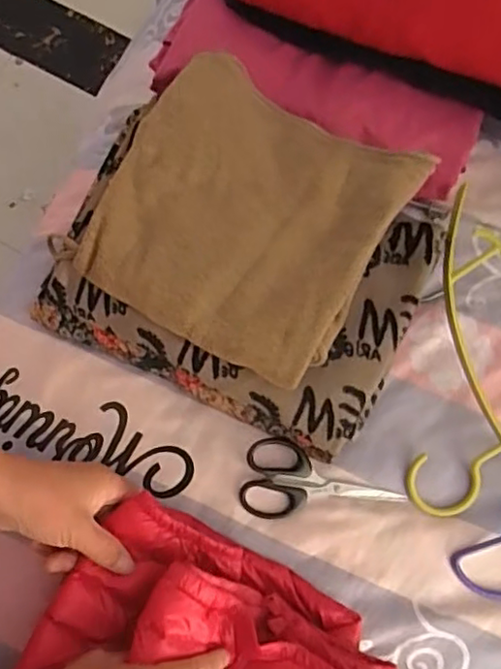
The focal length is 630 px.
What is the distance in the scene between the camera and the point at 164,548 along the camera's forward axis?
0.45m

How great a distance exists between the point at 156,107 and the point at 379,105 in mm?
200

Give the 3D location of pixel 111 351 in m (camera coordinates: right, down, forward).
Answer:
(-0.119, 0.015, 0.516)

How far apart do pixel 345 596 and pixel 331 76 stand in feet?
1.44

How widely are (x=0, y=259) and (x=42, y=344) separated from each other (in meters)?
0.83

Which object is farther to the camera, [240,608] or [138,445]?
[138,445]

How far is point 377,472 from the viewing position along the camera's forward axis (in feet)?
1.75

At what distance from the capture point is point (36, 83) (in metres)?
1.32

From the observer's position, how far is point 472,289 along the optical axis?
1.896 feet

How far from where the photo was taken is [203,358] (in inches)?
18.56

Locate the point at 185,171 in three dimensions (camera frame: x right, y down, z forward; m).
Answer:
(-0.051, -0.119, 0.470)

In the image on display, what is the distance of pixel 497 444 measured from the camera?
1.776 ft

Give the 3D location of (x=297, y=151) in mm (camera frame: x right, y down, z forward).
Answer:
(31, -137, 500)

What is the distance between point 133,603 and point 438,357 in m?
0.32

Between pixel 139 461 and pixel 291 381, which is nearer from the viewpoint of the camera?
pixel 291 381

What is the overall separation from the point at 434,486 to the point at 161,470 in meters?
0.22

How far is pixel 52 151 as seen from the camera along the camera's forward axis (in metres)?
1.31

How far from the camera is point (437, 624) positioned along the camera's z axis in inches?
19.68

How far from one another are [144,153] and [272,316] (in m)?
0.16

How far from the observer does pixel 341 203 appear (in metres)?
0.49
